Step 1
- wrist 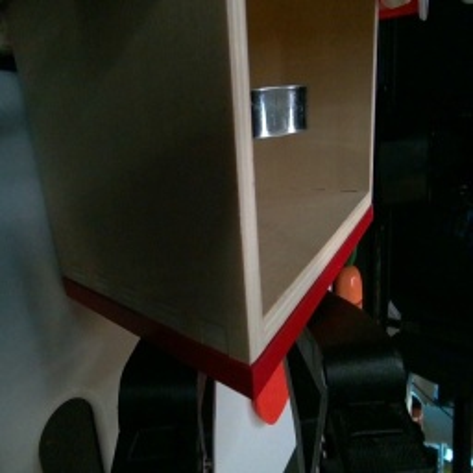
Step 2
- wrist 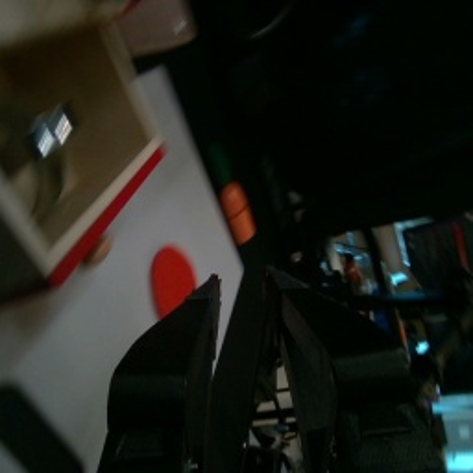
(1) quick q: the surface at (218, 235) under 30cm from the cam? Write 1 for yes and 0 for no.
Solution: 0
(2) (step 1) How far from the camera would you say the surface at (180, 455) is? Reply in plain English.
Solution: The camera depth at the surface at (180, 455) is 6.6cm.
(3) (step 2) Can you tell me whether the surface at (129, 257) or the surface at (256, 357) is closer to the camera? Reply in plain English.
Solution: The surface at (129, 257) and the surface at (256, 357) differ in depth, and the closer of them is the surface at (129, 257).
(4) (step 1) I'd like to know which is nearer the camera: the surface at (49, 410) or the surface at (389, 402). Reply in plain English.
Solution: Looking at the surface at (49, 410) and the surface at (389, 402), the camera sits closer to the surface at (389, 402).
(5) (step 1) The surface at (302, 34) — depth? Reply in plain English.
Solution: The estimated depth of the surface at (302, 34) from the camera is 12.5cm.
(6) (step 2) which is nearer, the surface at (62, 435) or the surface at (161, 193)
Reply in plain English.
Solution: Between the surface at (62, 435) and the surface at (161, 193), the one more in the foreground is the surface at (62, 435).
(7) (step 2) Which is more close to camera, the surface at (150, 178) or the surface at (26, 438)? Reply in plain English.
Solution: Of the surface at (26, 438) and the surface at (150, 178), the one nearer the lens is the surface at (26, 438).
